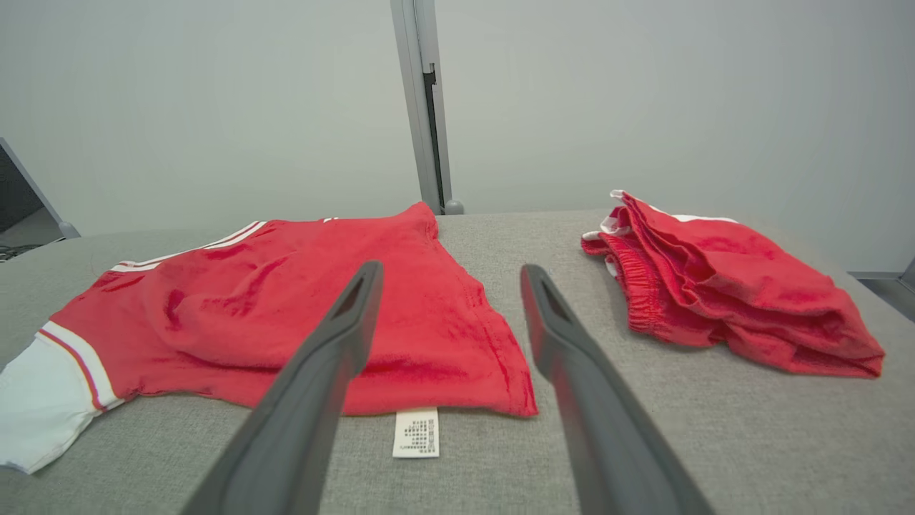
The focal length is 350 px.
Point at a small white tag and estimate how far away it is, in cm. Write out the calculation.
Location: (417, 420)
Endpoints: (416, 409), (416, 457)
Size in pixels = 457 - 409 = 48 px
Physical size ≈ 2.5 cm
Distance = focal length × physical size / size in pixels = 350 × 2.5 / 48 = 18.2 cm
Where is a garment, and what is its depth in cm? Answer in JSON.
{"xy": [191, 320], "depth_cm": 23.8}
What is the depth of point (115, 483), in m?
0.187
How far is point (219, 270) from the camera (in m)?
0.335
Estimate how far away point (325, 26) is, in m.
0.560
